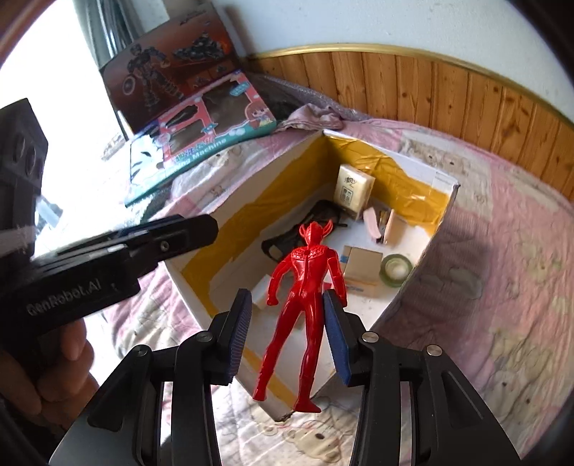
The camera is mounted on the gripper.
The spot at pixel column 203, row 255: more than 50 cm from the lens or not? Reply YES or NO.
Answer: NO
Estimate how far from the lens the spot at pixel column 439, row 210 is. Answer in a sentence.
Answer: In this image, the depth of the spot at pixel column 439, row 210 is roughly 24.6 cm.
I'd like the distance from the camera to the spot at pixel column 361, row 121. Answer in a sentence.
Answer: The camera is separated from the spot at pixel column 361, row 121 by 54.6 cm.
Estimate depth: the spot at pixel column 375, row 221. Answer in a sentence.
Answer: The spot at pixel column 375, row 221 sits 31.1 cm from the camera.
